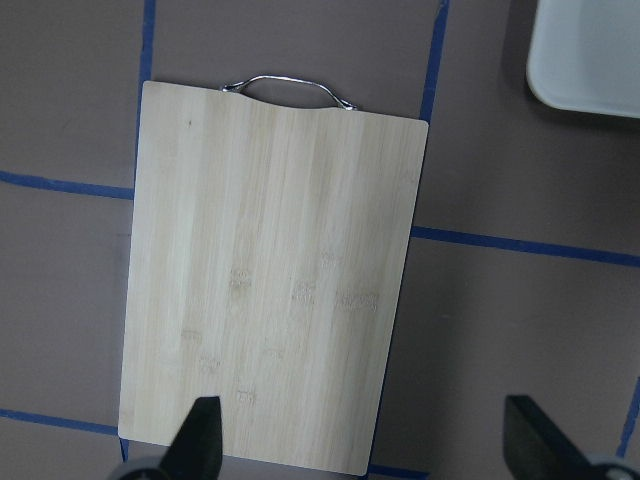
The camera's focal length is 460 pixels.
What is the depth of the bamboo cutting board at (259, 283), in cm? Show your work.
Physical size ≈ 32.5 cm
Edges: (234, 455), (285, 107)
Apparent size = √((285 − 234)² + (455 − 107)²) = 352 px
Depth = focal length × physical size ÷ apparent size = 460 × 32.5 ÷ 352 = 42.5 cm
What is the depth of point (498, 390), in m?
0.43
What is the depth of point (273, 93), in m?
0.39
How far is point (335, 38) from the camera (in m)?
0.38
